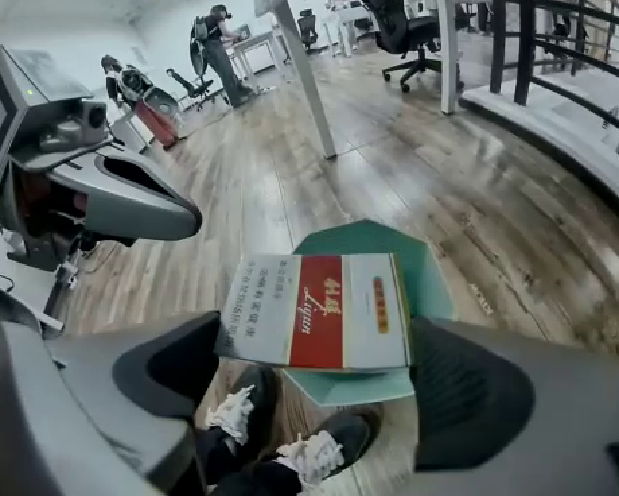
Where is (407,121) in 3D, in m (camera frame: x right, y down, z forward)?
(0.491, -0.611, 0.828)

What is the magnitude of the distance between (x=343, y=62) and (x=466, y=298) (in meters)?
3.052

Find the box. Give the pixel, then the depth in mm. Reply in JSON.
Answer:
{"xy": [320, 313], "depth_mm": 85}

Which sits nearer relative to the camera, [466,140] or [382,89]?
[466,140]

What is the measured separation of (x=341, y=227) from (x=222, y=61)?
287.0 cm

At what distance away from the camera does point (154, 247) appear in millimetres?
943

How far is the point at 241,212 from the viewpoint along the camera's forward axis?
0.843 meters

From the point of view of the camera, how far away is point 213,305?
62.7 cm

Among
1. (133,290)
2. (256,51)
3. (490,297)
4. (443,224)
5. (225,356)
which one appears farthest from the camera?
(256,51)

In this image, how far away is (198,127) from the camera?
7.552ft

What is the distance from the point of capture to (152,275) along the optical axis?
2.677 feet

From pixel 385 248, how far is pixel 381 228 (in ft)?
0.146

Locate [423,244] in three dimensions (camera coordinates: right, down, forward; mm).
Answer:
(138, -1, 230)

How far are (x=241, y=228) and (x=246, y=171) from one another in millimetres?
429

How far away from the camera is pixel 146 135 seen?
2.837 meters

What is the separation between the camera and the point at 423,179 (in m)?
0.617

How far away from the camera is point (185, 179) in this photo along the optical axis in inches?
51.38

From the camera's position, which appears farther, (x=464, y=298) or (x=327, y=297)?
(x=464, y=298)
